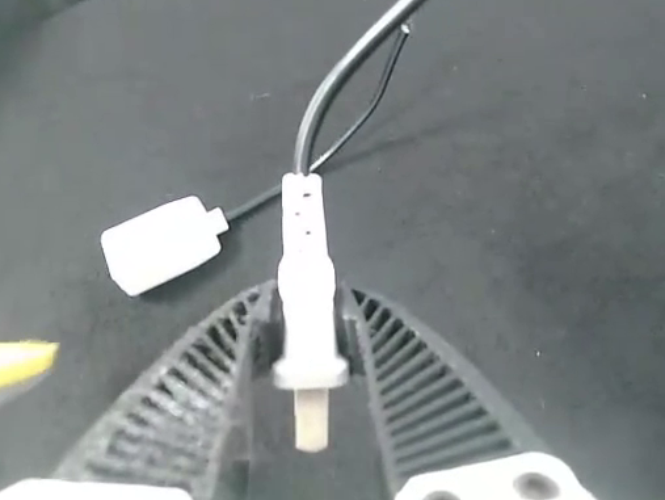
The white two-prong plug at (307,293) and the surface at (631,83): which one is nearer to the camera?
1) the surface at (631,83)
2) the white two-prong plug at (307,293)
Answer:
2
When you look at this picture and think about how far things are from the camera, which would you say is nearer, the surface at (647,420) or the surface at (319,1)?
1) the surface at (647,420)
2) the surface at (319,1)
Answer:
1
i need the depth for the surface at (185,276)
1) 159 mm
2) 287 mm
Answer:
2
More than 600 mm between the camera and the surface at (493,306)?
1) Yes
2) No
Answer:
2
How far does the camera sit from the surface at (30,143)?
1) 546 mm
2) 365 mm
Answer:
2
